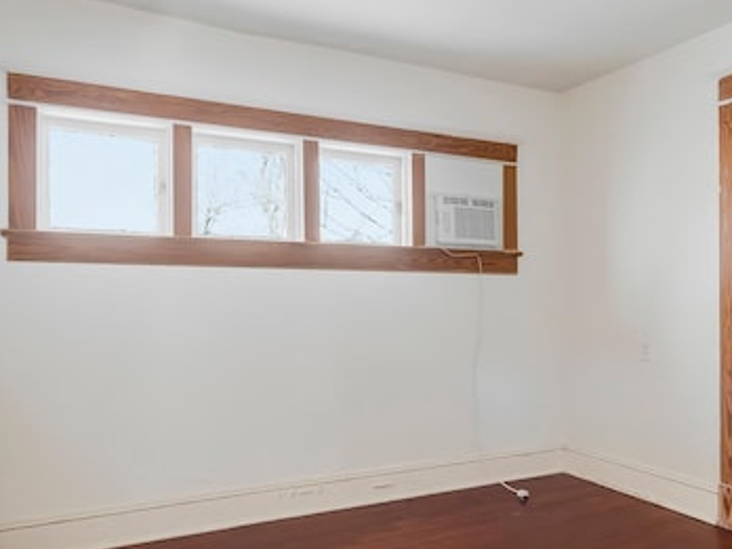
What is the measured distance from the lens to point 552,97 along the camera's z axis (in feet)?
14.0

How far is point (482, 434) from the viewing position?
3.91 metres

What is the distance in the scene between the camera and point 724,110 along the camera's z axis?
3119mm

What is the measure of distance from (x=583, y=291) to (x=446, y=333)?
3.26ft

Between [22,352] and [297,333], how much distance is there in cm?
126

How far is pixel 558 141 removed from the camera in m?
4.28

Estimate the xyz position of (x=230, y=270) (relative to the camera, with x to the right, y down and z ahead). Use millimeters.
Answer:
(-679, -11, 3361)

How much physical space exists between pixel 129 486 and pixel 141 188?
1455 millimetres

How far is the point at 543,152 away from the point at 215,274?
7.59 ft

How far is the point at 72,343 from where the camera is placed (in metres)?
3.07

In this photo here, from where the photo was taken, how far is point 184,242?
3268 millimetres

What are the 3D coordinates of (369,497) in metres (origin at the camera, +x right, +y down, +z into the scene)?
(0.03, 1.28, 3.55)

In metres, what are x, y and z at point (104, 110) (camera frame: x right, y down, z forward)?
(-1.20, -0.75, 3.19)

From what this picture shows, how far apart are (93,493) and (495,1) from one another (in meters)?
2.96

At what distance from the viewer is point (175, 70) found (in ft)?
10.9

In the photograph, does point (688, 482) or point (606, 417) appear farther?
point (606, 417)

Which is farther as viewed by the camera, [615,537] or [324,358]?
[324,358]

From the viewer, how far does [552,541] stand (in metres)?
2.90

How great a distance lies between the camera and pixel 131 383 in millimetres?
3133

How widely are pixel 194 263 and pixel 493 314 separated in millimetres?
1832

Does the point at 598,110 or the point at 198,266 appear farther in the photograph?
the point at 598,110
